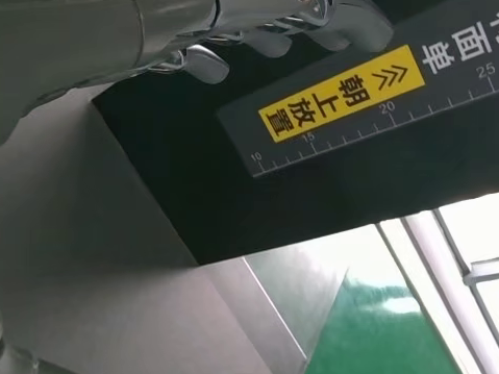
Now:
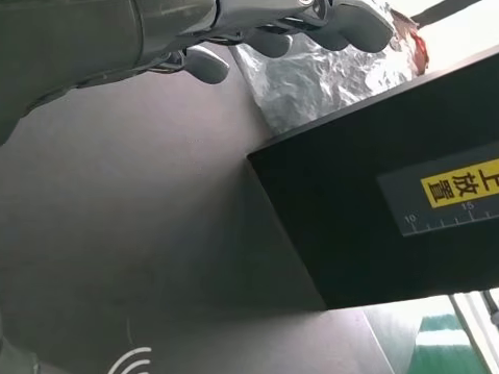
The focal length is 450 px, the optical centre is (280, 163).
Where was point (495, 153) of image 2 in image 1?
[326, 73]
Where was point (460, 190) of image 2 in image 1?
[298, 119]
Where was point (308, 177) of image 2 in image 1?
[155, 119]
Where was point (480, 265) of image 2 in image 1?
[331, 203]
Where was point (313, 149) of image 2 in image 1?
[153, 86]
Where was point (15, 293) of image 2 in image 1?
out of view
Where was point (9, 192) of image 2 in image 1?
out of view
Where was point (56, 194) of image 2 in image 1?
out of view
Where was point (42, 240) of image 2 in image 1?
out of view
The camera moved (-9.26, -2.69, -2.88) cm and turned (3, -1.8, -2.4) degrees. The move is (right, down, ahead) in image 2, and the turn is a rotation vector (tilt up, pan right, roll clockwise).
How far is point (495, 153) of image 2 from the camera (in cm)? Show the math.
Same point in image 1: (326, 73)
Lens distortion: small
With the camera's turn undone = (326, 73) rotated by (-3, 1.8, 2.4) degrees = (343, 99)
Parallax in x = 343 − 495 = -152 px
Pixels from centre = 343 − 280 = 63 px
Depth = (focal length × move right − pixels from centre × move ahead) / parallax = (450 × (-9.26) − 63 × (-2.88)) / (-152) = (-4167 − (-181.44)) / (-152) = -3985.56 / (-152) = 26.2 cm
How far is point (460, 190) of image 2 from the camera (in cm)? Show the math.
Same point in image 1: (298, 119)
Lens distortion: small
With the camera's turn undone = (298, 119) rotated by (-3, 1.8, 2.4) degrees = (313, 144)
Parallax in x = 313 − 460 = -147 px
Pixels from centre = 313 − 280 = 33 px
Depth = (focal length × move right − pixels from centre × move ahead) / parallax = (450 × (-9.26) − 33 × (-2.88)) / (-147) = (-4167 − (-95.04)) / (-147) = -4071.96 / (-147) = 27.7 cm
